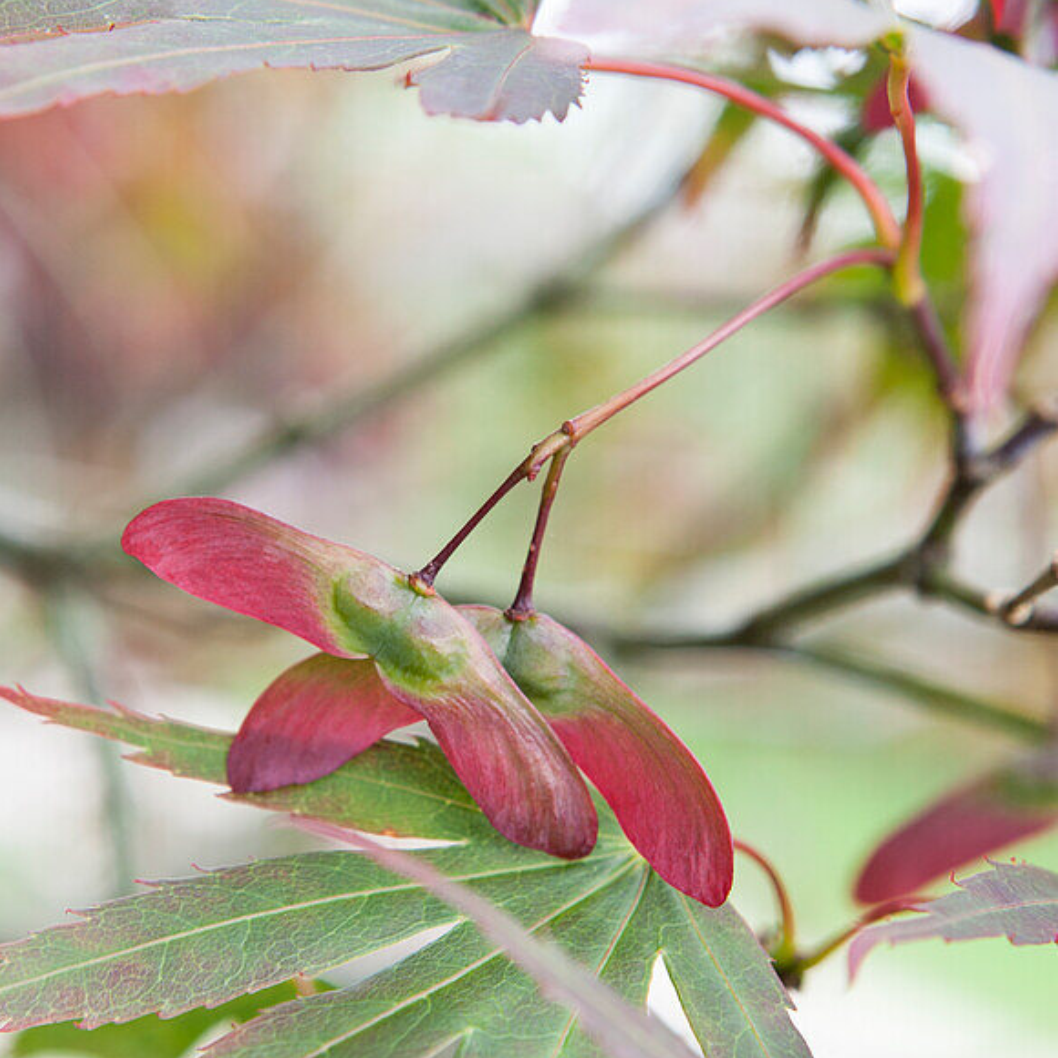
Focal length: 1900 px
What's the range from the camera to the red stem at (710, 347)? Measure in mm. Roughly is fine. 113 millimetres
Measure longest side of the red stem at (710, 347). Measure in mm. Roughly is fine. 23 millimetres
